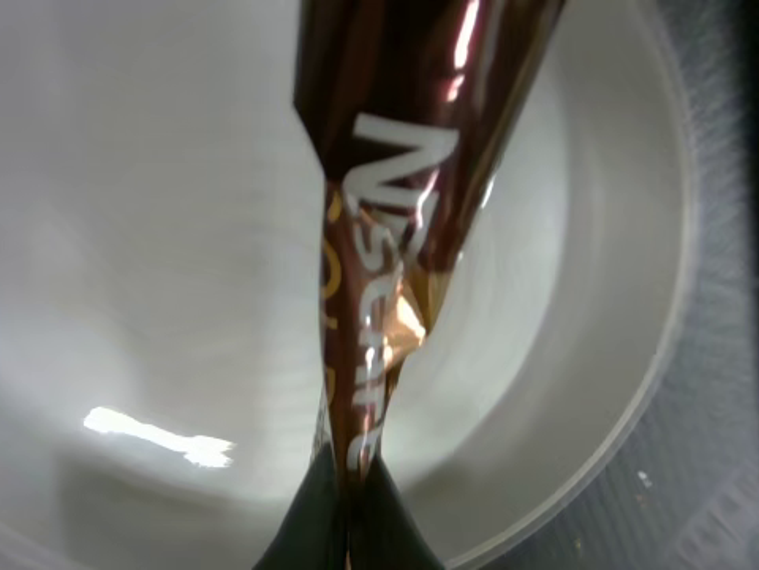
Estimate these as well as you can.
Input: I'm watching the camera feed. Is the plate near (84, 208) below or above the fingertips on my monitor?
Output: above
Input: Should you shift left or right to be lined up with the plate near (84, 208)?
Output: left
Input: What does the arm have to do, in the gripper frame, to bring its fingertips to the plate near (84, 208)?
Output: left: 5.9cm, up: 3.8cm and forward: 3.8cm
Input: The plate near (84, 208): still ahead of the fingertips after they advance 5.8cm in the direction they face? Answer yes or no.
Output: no
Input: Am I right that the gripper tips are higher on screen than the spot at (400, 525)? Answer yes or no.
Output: yes
